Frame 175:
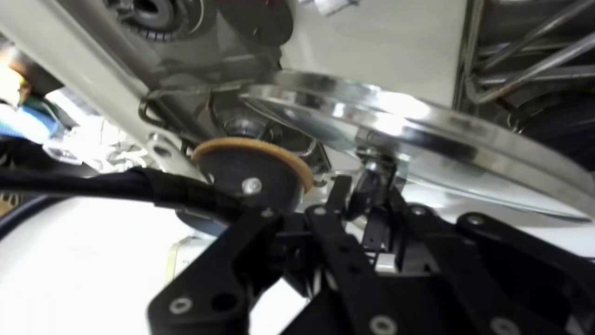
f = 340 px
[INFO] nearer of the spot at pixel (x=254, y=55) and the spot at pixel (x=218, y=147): spot at pixel (x=254, y=55)
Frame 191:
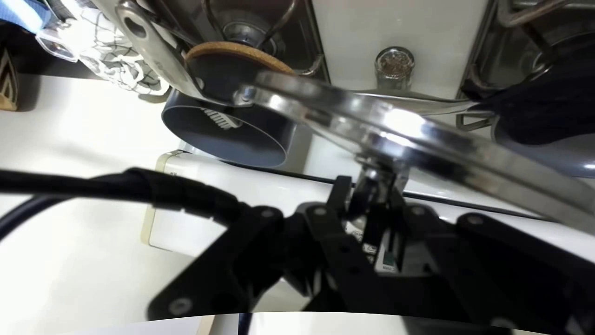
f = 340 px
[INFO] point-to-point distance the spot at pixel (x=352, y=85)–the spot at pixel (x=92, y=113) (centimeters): 107
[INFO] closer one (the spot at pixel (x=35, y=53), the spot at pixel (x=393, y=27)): spot at pixel (x=393, y=27)
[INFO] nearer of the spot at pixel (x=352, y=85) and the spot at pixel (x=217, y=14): spot at pixel (x=217, y=14)
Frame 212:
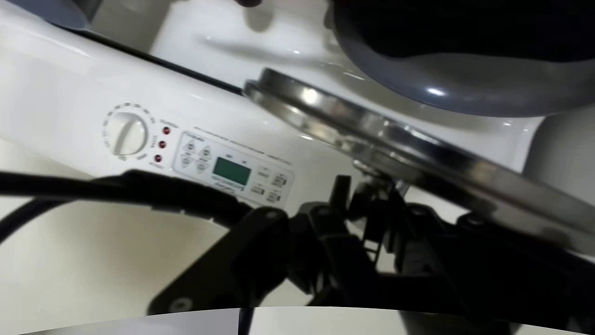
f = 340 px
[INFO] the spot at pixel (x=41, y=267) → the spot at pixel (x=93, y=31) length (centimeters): 33
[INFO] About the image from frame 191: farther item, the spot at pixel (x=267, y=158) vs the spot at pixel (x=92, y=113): spot at pixel (x=92, y=113)
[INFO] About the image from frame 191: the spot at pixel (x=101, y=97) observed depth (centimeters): 119
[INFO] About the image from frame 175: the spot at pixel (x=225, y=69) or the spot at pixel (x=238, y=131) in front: spot at pixel (x=225, y=69)
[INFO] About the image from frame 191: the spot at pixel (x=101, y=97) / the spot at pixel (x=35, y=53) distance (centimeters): 22
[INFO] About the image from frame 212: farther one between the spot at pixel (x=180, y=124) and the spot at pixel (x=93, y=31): spot at pixel (x=93, y=31)
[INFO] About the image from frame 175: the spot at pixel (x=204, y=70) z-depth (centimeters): 40
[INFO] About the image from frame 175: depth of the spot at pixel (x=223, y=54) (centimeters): 38
